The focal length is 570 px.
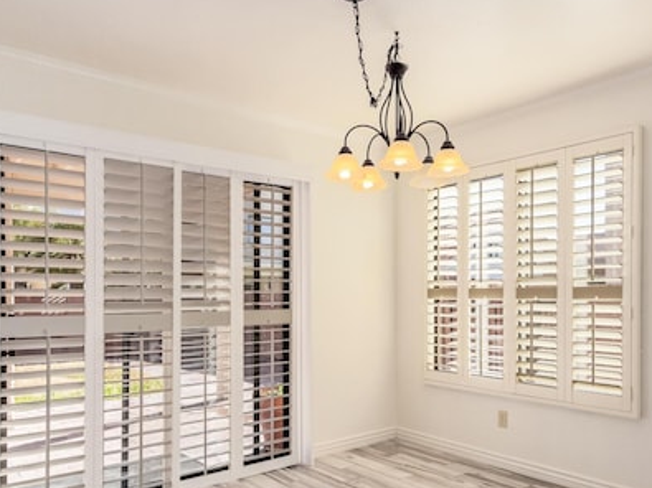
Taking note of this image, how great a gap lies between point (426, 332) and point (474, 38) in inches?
91.5

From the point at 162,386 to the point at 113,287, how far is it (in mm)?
657

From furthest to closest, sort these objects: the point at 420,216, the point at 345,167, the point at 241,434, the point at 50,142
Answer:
1. the point at 420,216
2. the point at 241,434
3. the point at 50,142
4. the point at 345,167

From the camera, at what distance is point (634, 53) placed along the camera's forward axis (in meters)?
3.13

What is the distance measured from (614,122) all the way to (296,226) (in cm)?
214

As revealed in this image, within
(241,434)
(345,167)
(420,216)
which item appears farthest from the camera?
(420,216)

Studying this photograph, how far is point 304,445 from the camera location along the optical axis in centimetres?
404

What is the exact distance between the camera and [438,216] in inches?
176

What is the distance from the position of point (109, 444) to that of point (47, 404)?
44 cm

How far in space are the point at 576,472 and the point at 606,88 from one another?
2395mm

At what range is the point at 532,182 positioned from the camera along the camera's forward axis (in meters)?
3.82

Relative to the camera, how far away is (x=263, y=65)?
10.7 feet

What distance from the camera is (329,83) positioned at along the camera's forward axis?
355 centimetres

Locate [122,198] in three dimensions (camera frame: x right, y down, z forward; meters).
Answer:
(-1.17, -0.26, 3.32)

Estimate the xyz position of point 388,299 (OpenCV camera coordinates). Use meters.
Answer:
(0.53, 0.47, 4.77)

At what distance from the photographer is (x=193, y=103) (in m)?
3.77

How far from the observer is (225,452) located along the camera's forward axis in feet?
12.0

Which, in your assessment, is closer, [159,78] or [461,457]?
[159,78]

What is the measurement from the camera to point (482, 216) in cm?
413

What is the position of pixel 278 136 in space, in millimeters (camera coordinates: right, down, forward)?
(-345, -773, 4190)

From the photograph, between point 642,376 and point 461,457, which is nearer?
point 642,376

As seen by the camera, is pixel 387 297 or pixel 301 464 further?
pixel 387 297

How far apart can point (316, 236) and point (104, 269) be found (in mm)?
1614
